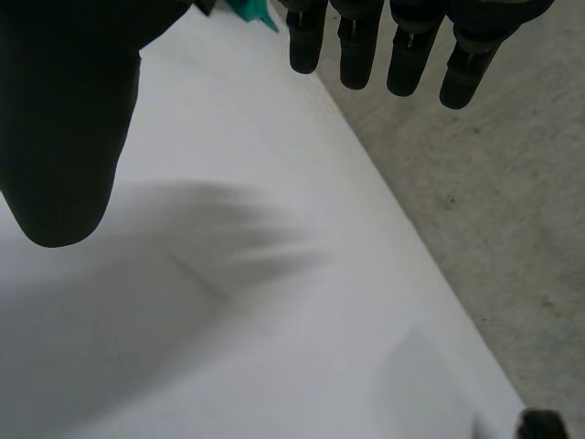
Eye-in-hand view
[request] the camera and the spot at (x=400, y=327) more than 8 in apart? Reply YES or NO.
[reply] YES
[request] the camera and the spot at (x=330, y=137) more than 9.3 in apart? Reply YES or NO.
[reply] YES
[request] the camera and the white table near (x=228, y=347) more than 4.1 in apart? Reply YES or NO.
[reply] YES
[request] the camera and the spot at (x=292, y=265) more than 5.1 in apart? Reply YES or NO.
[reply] YES
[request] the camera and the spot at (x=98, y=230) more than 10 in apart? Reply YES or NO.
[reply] NO
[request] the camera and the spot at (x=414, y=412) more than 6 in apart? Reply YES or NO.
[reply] YES
